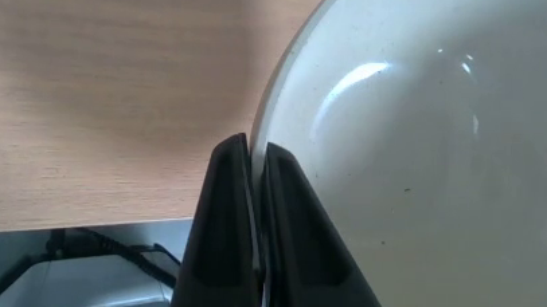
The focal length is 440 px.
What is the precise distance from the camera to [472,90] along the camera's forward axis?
0.17m

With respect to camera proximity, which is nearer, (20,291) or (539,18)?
(539,18)

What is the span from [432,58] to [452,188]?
5.0 centimetres

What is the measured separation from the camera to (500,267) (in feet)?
0.55

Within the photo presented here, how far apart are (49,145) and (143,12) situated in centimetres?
7.4

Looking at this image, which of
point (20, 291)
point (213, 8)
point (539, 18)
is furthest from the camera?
point (20, 291)

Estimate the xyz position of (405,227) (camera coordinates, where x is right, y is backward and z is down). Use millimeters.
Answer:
(49, -173, 28)

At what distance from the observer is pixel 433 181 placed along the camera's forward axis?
176mm

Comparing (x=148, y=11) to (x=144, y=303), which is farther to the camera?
(x=144, y=303)

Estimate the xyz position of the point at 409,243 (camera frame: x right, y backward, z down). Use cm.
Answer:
(5.1, -17.2, 3.4)

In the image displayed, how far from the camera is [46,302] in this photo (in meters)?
0.67

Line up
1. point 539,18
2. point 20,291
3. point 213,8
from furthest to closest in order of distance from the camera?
point 20,291 → point 213,8 → point 539,18

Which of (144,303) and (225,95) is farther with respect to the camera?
(144,303)

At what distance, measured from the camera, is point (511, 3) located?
0.502ft

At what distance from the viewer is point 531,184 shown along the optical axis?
171 mm

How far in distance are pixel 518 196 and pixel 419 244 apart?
1.55 inches

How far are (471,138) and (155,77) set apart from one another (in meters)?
0.13

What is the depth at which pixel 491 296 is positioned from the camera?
0.16 metres

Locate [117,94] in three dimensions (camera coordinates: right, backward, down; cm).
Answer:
(-6.8, -18.5, -2.6)

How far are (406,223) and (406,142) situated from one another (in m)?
0.03

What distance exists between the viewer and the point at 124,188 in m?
0.18

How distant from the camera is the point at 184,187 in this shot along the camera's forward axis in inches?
8.02

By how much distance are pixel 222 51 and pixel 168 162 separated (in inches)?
2.51
